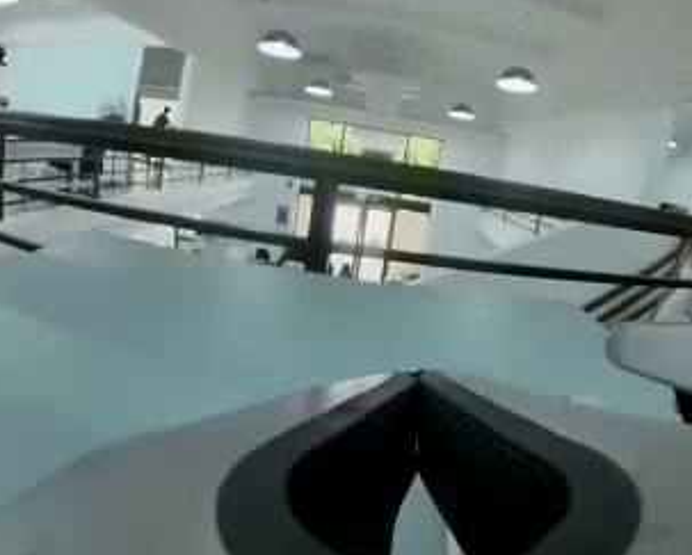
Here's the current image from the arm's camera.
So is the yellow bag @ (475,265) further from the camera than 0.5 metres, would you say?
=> Not in frame.
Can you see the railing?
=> Yes.
